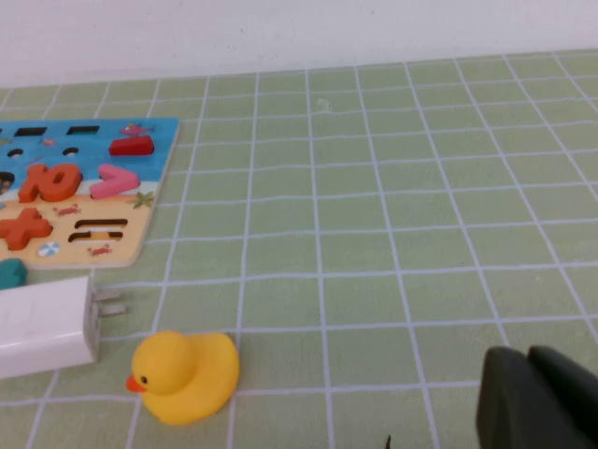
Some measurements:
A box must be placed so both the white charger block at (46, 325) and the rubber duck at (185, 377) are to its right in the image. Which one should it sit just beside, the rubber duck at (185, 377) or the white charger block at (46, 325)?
the white charger block
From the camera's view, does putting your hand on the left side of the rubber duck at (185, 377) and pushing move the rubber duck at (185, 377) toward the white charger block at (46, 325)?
no
